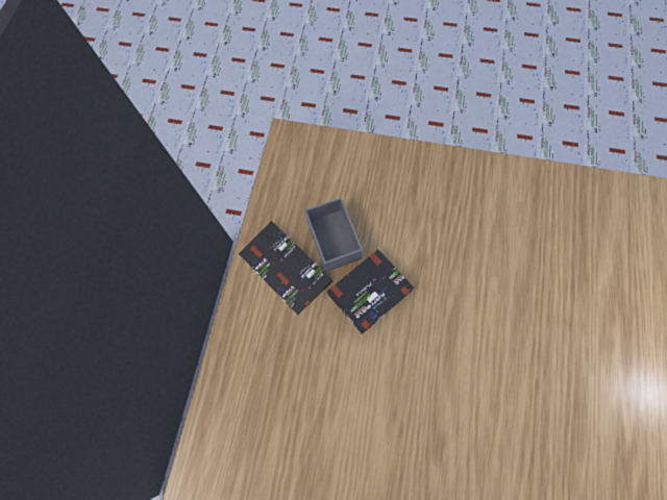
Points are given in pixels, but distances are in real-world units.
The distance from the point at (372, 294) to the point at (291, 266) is 133 mm.
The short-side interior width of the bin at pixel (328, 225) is 55 mm.
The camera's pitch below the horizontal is 71 degrees.
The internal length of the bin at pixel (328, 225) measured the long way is 86 mm.
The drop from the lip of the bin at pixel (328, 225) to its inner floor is 40 mm.
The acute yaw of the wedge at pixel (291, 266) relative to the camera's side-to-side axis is 45 degrees.
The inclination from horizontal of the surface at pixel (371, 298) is 0 degrees.
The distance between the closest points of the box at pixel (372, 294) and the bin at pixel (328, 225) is 8 mm.
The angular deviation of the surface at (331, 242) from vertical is 90 degrees.
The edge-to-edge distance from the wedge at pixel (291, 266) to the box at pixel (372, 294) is 9 mm.
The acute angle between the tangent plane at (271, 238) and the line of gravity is 81 degrees.
